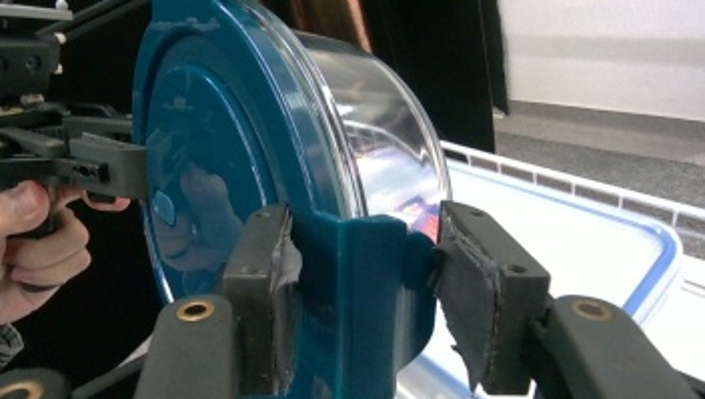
Operator: Camera-to-pixel (67, 139) range, in mm? Tell me briefly.
Robot: The z-distance from the camera to pixel (67, 139) is 226 mm.
Operator: What's the difference between how far pixel (371, 223) is and how far pixel (617, 329) is from the camera, in mm? Tell me briefly.
Robot: Seen from the camera, pixel (371, 223) lies further off than pixel (617, 329) by about 25 mm.
Operator: Pixel (677, 163) or pixel (243, 311): which one is nearer the camera? Tell me briefly.
Robot: Pixel (677, 163) and pixel (243, 311) differ in depth, and the closer of them is pixel (243, 311).
Operator: How much distance separates the camera from pixel (41, 117), in mm? Tell me briefly.
Robot: The distance from the camera to pixel (41, 117) is 229 mm.
Operator: Work out how far pixel (677, 163) is from pixel (597, 213). I need it in mm. Tell me briefly.
Robot: A string stretched from pixel (677, 163) to pixel (597, 213) would measure 1609 mm.
Operator: How far from the camera would you say pixel (597, 213) is, in mm? Tell me briefly.
Robot: The distance between the lens and pixel (597, 213) is 220 mm.
